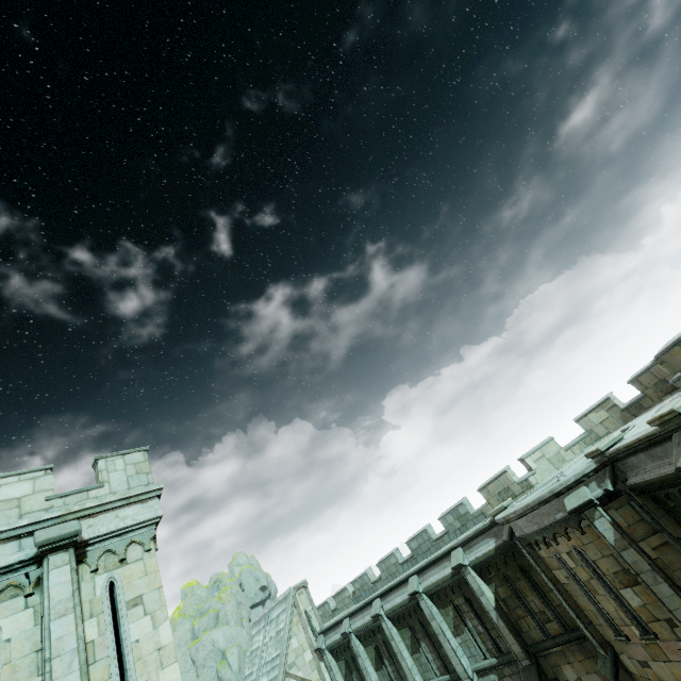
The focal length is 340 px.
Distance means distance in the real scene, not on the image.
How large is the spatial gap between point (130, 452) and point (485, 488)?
18084 millimetres

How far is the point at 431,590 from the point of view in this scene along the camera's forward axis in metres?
17.6

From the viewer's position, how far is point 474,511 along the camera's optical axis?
2025 cm

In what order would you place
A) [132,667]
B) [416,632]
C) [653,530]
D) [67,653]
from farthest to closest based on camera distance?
[416,632]
[653,530]
[132,667]
[67,653]

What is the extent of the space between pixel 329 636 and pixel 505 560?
1580 centimetres

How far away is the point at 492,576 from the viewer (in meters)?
15.7

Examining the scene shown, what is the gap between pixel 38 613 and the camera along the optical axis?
6719mm

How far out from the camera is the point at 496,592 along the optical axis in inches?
611

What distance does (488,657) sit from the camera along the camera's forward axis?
1573 cm

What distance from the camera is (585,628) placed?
11500 millimetres

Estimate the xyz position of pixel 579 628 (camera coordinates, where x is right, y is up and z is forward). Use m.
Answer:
(9.21, -11.09, 13.12)

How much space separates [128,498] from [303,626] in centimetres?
2308

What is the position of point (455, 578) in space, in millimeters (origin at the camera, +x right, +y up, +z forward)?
(5685, -11710, 16766)

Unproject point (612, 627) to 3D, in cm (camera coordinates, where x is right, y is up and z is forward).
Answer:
(853, -900, 1069)

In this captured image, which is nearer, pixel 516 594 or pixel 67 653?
pixel 67 653

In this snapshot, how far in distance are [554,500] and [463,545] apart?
7.18 meters

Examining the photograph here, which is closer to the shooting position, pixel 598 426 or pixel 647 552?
pixel 647 552

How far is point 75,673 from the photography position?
6191mm

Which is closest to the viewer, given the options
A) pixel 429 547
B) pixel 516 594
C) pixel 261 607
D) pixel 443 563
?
pixel 516 594

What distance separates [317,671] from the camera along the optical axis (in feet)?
75.3

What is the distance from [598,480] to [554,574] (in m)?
4.71

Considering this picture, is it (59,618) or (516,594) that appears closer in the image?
(59,618)

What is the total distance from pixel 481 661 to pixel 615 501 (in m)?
11.9
